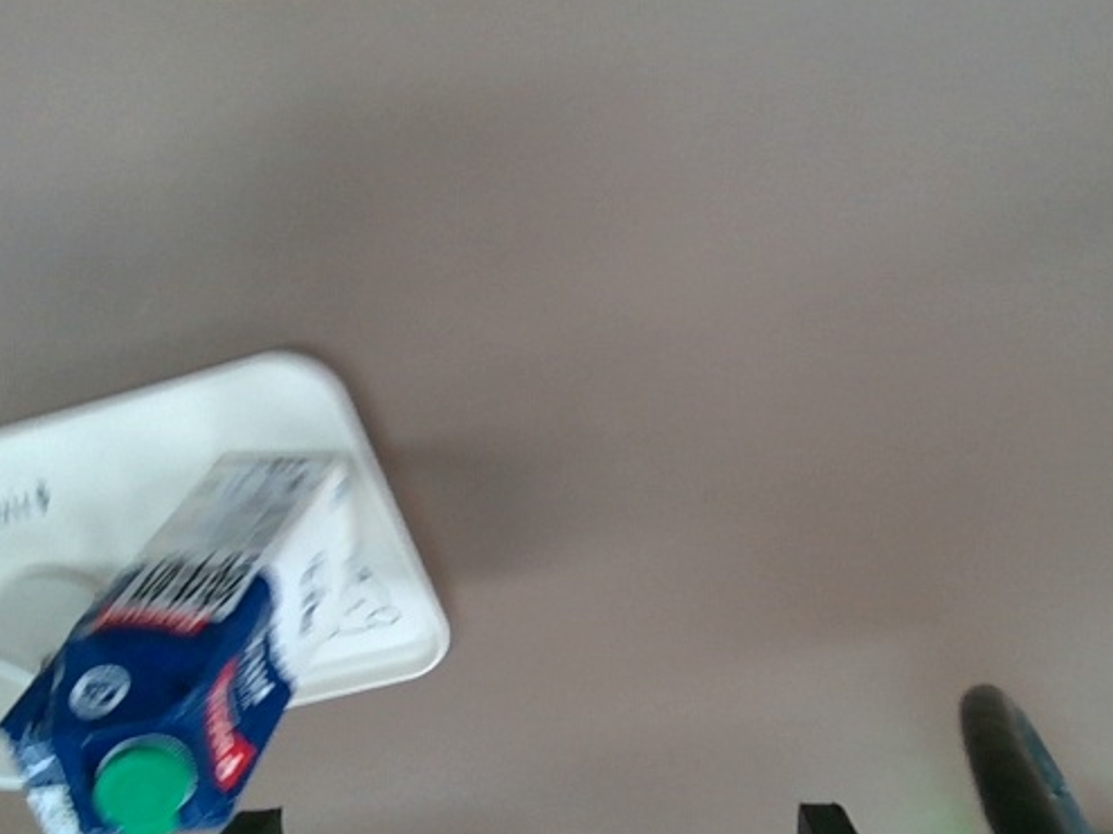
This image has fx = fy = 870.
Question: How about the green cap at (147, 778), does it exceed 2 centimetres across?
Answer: Yes

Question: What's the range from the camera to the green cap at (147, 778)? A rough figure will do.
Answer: 32 centimetres

